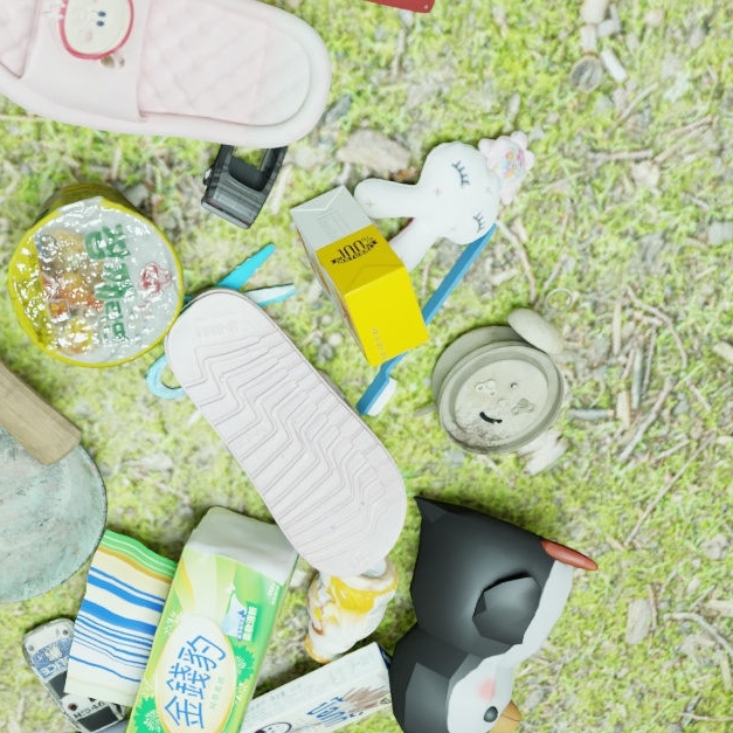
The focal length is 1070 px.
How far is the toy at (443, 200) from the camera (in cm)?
72.1
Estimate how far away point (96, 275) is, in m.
0.60
